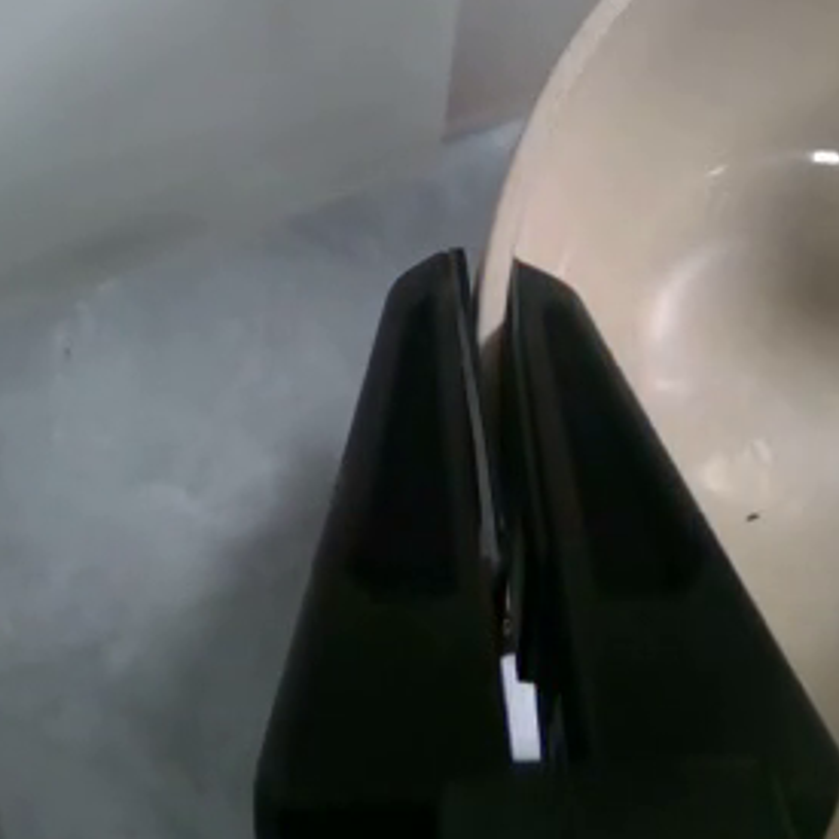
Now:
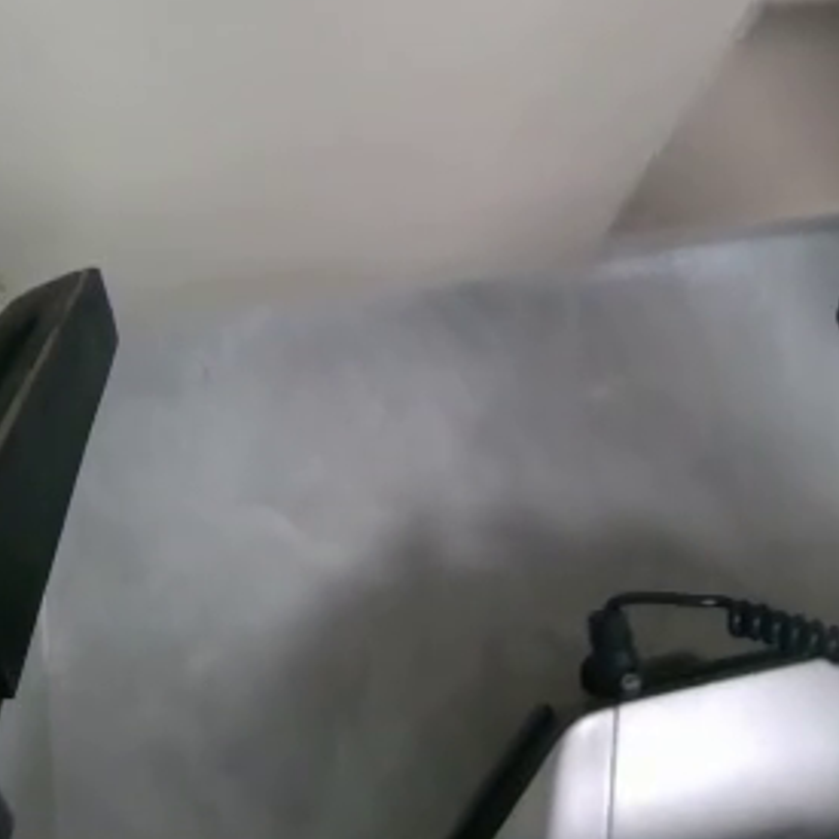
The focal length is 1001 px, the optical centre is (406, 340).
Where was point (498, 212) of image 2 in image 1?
[298, 137]
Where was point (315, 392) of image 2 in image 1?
[186, 346]
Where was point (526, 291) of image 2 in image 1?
[404, 182]
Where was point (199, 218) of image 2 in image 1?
out of view
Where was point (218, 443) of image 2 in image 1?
[92, 424]
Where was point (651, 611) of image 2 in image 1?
hidden
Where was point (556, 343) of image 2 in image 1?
[447, 235]
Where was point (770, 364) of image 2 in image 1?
hidden
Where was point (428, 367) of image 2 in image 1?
[306, 293]
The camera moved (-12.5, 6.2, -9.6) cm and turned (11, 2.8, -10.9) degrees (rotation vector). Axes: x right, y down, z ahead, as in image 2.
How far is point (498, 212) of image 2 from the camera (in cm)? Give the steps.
Same point in image 1: (298, 137)
Lens distortion: small
Corrected for the turn = (298, 137) rotated by (-11, -2.8, 10.9) degrees = (273, 309)
Disparity in x = 273 - 498 = -225 px
Pixels from centre = 273 - 406 = -133 px
Depth = (focal length × move right - pixels from centre × move ahead) / disparity = (1001 × (-12.5) - (-133) × (-9.6)) / (-225) = (-12512.5 - 1276.8) / (-225) = -13789.3 / (-225) = 61.3 cm
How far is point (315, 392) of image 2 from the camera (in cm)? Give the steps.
Same point in image 1: (186, 346)
Lens distortion: small
Corrected for the turn = (186, 346) rotated by (-11, -2.8, 10.9) degrees = (115, 493)
Disparity in x = 115 - 315 = -200 px
Pixels from centre = 115 - 406 = -291 px
Depth = (focal length × move right - pixels from centre × move ahead) / disparity = (1001 × (-12.5) - (-291) × (-9.6)) / (-200) = (-12512.5 - 2793.6) / (-200) = -15306.1 / (-200) = 76.5 cm
